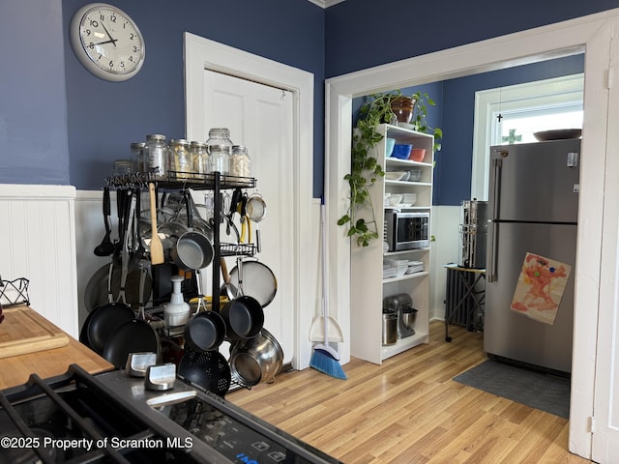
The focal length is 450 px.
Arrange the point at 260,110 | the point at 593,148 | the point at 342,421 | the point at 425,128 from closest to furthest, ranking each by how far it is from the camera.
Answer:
the point at 593,148, the point at 342,421, the point at 260,110, the point at 425,128

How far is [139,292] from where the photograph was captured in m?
1.90

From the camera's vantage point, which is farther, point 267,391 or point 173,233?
point 267,391

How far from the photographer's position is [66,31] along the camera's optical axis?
209cm

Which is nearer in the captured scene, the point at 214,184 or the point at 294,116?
the point at 214,184

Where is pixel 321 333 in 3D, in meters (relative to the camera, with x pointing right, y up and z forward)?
(0.09, -0.80, 3.50)

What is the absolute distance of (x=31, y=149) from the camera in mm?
1390

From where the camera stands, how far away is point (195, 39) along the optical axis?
2562mm

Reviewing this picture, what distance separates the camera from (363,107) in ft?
12.0

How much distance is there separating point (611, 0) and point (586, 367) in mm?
1800

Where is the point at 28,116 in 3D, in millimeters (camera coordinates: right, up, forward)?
(-862, 355, 1374)

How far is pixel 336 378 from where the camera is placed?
3.28 metres

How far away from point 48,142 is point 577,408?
2.67 m

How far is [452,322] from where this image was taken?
189 inches

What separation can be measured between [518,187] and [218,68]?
94.5 inches

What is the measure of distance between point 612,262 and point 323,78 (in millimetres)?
2290

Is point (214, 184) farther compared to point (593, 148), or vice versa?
point (593, 148)

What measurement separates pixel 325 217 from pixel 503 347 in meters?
1.80

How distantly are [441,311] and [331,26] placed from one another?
3.24 metres

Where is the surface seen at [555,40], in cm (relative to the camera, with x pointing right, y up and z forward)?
(127, 99, 230)

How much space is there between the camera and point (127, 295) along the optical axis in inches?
75.0

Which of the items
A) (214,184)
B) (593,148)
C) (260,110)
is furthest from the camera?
(260,110)

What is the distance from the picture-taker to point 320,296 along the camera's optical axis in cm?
354
